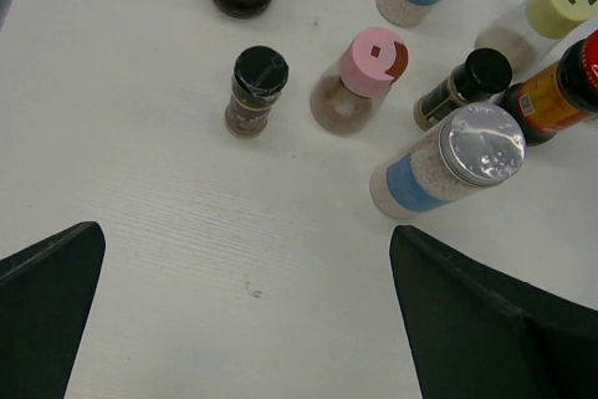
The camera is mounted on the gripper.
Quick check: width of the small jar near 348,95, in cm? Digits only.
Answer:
5
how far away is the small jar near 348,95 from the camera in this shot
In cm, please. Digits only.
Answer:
40
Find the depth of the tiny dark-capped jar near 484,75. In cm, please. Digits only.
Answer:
38
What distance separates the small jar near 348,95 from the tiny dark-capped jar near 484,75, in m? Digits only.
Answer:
0.11
